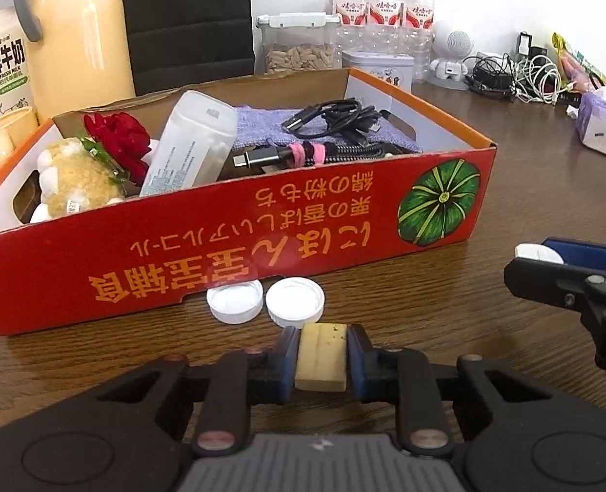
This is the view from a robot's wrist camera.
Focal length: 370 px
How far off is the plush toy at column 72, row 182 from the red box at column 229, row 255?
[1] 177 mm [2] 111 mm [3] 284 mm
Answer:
2
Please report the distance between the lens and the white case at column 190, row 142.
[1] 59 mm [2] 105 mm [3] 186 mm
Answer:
3
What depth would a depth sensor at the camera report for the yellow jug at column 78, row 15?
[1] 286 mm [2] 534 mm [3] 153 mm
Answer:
1
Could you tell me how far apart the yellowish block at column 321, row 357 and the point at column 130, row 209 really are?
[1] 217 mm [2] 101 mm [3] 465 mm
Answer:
2
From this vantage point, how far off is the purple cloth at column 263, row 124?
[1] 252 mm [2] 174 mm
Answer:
1
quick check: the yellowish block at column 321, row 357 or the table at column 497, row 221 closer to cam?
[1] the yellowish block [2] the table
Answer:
1
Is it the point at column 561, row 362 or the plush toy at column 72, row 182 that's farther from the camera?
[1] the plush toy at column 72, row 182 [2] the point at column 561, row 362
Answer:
1
